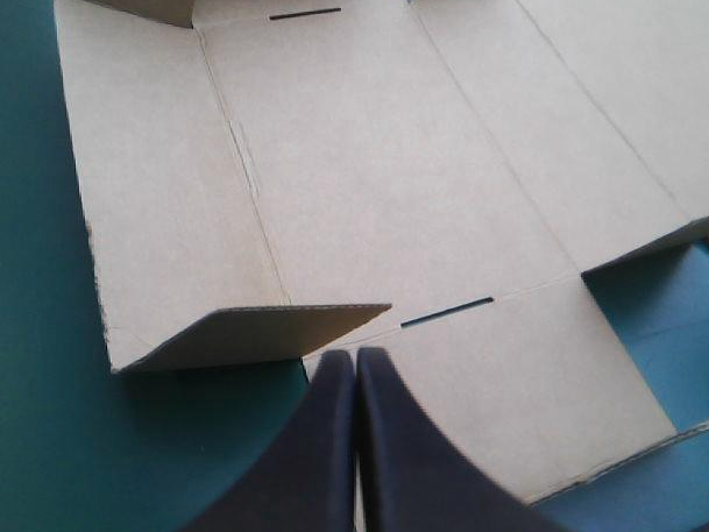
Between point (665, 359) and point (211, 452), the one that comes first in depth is point (211, 452).
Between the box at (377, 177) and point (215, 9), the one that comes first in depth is the box at (377, 177).
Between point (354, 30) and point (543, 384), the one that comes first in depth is point (543, 384).
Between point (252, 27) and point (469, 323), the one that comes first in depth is point (469, 323).
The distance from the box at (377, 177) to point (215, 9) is 7.7 in.
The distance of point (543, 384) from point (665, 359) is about 3.0 in.
